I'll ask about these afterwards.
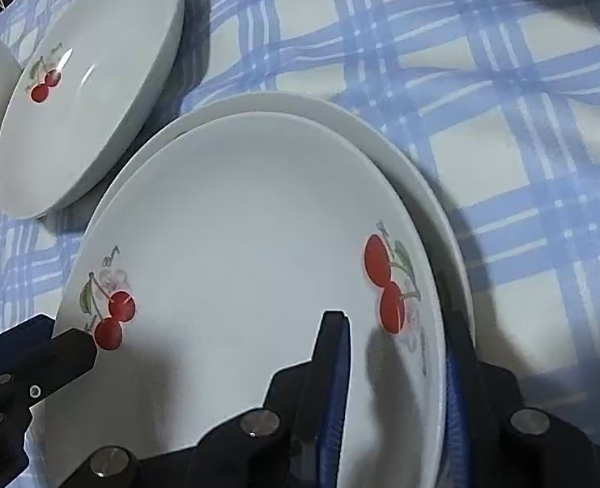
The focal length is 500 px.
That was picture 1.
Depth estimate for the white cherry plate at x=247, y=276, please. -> around 179mm
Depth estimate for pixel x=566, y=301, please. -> around 127mm
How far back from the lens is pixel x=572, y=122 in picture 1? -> around 134mm
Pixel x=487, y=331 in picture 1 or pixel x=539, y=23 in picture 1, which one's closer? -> pixel x=487, y=331 in picture 1
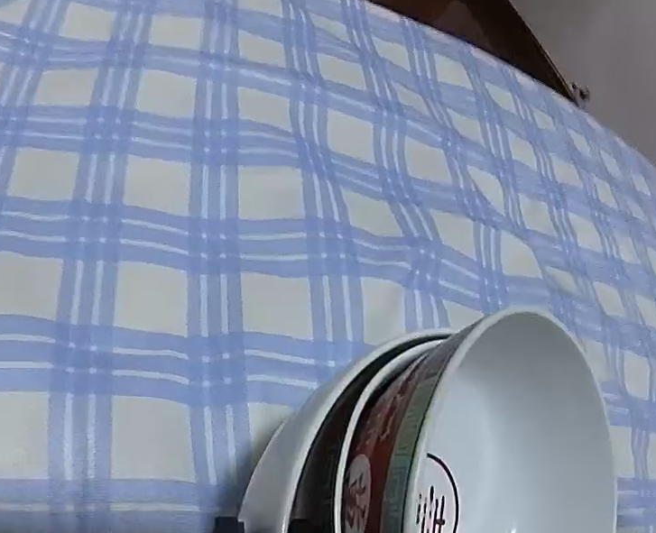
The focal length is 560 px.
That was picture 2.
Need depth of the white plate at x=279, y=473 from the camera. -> around 117mm
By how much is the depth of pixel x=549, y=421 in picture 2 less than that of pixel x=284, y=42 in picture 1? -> 41mm
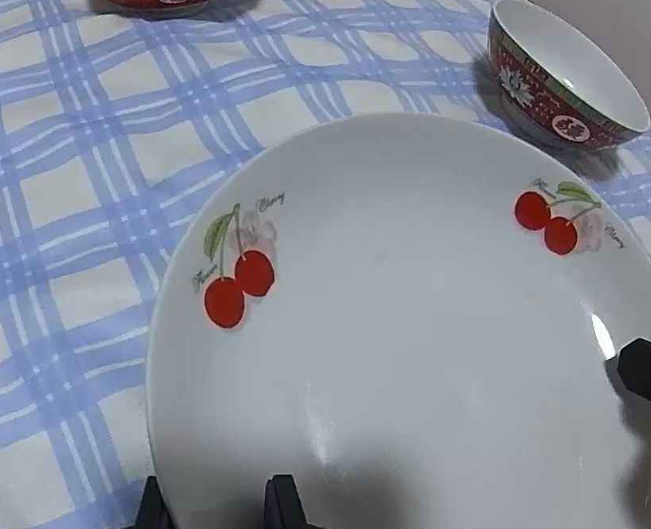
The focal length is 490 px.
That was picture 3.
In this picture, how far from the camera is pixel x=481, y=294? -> around 172mm
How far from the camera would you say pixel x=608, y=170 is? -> around 284mm
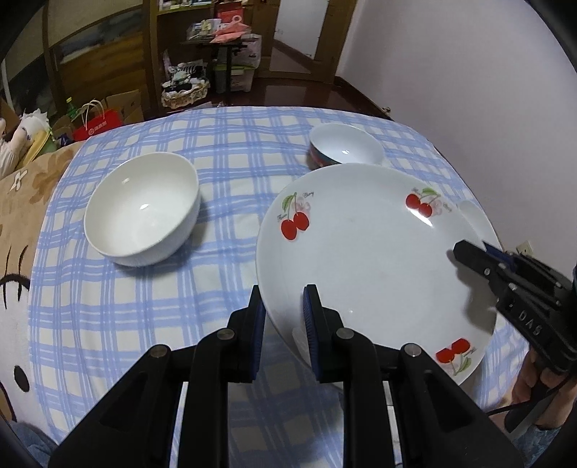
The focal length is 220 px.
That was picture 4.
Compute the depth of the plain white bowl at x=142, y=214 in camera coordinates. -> around 224mm
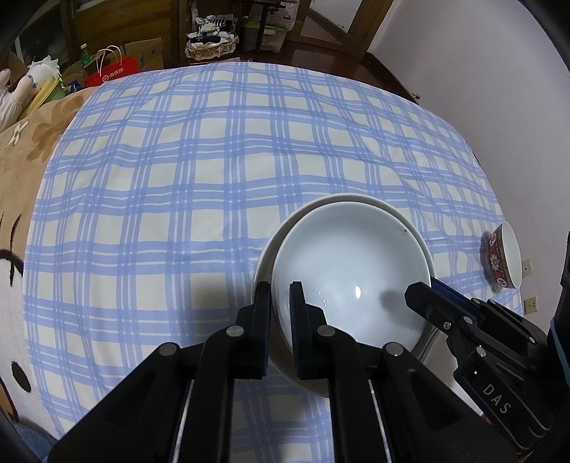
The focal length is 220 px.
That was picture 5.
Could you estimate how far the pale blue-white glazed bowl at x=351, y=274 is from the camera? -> around 153mm
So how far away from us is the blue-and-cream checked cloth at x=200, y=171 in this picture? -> around 196mm
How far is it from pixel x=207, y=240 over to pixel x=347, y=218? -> around 111mm
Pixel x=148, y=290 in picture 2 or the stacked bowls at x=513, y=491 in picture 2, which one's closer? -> the stacked bowls at x=513, y=491 in picture 2
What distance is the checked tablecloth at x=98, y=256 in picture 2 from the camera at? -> around 202mm
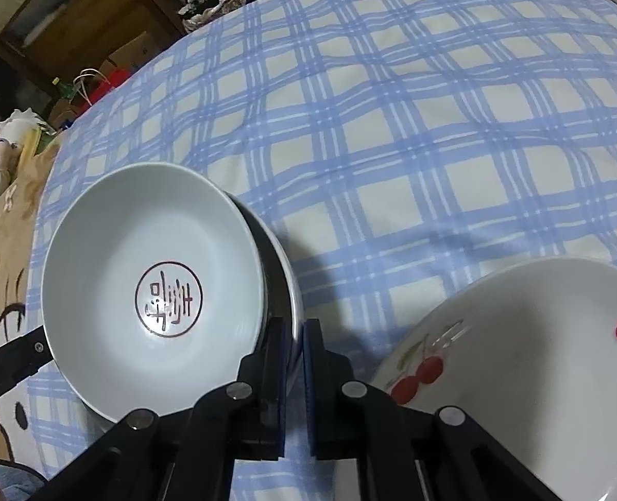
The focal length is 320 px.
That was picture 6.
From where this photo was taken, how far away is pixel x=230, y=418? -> around 68mm
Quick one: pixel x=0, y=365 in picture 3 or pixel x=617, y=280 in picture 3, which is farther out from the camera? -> pixel x=617, y=280 in picture 3
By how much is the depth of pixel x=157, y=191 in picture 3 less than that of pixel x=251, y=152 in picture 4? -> 124mm
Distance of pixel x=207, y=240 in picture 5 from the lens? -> around 174mm
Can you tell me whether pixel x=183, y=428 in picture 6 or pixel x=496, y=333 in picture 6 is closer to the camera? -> pixel x=183, y=428 in picture 6
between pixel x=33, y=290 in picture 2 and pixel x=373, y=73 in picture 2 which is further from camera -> pixel x=373, y=73 in picture 2
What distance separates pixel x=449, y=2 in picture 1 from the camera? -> around 181mm
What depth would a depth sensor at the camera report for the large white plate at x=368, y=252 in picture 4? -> around 168mm
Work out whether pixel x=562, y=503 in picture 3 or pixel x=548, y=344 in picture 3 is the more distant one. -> pixel x=548, y=344 in picture 3
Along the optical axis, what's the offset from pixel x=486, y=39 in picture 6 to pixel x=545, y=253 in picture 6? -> around -55mm
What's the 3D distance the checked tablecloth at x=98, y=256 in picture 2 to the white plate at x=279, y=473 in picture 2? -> around 126mm
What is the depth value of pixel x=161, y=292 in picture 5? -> around 150mm
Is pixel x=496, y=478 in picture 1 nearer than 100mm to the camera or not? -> yes
